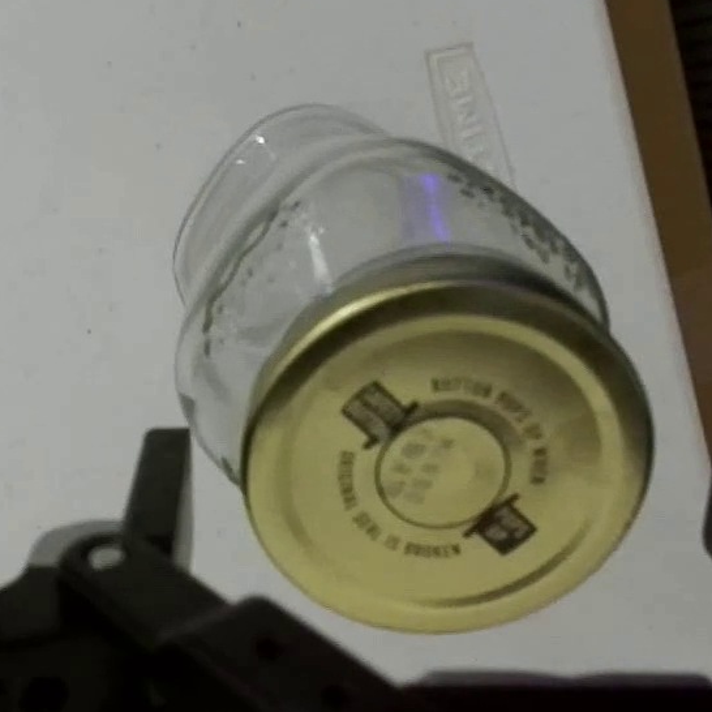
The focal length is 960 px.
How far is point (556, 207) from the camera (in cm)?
32.8
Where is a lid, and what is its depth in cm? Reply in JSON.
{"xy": [450, 433], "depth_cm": 14.9}
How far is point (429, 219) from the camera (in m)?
0.169
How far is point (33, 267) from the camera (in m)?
0.313
